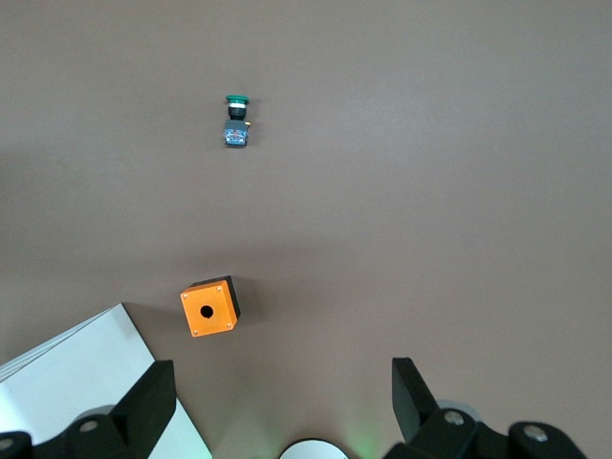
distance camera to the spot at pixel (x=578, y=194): 62.3 centimeters.
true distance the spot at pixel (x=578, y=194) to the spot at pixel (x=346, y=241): 40.1 centimeters.
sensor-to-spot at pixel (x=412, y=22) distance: 59.0 centimeters.
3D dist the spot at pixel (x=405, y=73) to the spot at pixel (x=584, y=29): 28.6 centimeters.
